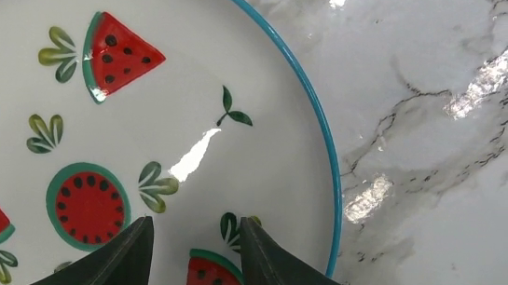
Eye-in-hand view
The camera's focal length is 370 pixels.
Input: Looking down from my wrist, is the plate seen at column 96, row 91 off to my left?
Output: Yes.
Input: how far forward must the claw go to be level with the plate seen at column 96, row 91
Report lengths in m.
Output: 0.050
